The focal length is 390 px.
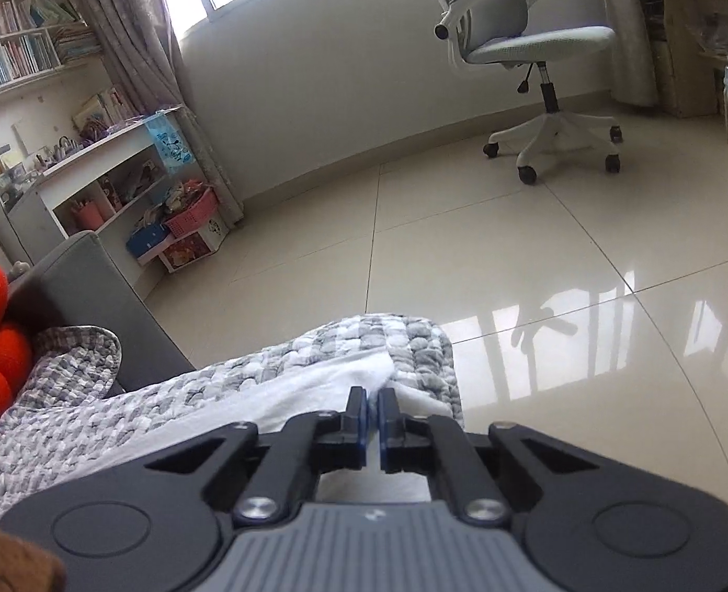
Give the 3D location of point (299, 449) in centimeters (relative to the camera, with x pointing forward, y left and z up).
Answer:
(8.0, 1.4, -3.3)

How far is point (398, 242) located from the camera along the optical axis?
117.1cm

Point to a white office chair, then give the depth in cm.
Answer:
(531, 59), 94.2 cm

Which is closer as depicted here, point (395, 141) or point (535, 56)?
point (535, 56)

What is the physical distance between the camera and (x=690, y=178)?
83.4 cm

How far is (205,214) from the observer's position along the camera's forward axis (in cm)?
171.9

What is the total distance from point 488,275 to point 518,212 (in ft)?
0.979

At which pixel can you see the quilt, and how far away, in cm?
(411, 342), 26.3 cm

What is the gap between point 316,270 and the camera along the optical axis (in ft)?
4.058

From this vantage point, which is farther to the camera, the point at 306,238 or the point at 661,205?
the point at 306,238

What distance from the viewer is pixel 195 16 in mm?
1437

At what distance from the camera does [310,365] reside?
233mm

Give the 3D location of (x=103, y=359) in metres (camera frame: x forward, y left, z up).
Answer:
(0.545, 0.441, -0.106)

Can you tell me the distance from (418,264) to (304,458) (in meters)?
0.979

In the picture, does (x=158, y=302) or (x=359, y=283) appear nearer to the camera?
(x=359, y=283)

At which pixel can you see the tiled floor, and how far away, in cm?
[579, 279], 74.6 cm

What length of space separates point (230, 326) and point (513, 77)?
1575 mm

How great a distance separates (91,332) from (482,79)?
1.770 metres

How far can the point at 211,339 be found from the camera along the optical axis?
3.829 feet

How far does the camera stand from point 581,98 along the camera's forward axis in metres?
1.494

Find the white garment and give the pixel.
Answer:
(316, 389)
